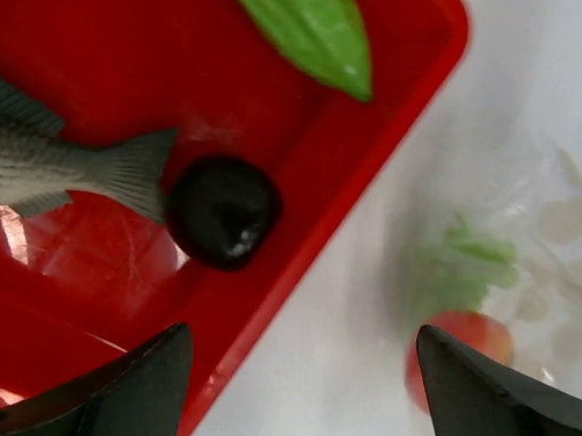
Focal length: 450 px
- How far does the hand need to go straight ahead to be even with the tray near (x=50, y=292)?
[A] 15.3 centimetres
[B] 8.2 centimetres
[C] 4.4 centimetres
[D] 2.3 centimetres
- B
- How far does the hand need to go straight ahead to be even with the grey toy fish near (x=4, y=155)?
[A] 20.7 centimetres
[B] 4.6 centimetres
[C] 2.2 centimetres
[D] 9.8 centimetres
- D
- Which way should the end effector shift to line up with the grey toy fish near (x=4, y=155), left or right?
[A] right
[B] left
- B
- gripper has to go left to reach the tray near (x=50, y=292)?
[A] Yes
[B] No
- A
